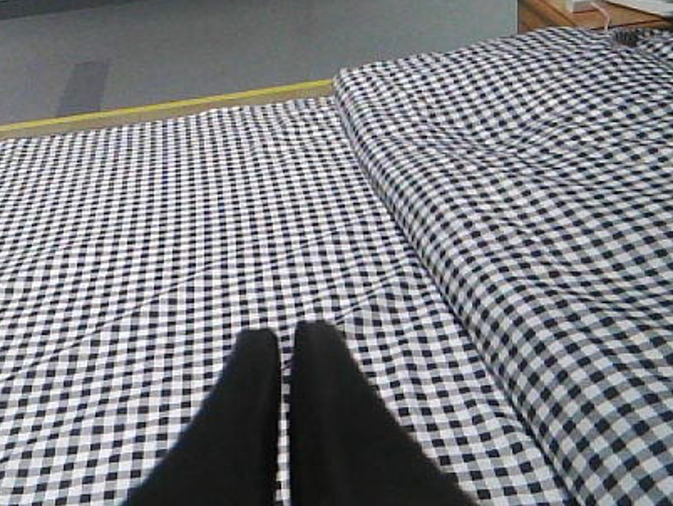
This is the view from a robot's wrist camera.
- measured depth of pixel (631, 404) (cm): 64.7
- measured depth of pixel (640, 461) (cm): 61.3
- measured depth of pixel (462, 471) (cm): 71.2
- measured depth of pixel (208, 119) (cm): 146.6
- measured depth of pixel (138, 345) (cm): 89.6
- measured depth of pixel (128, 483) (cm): 72.7
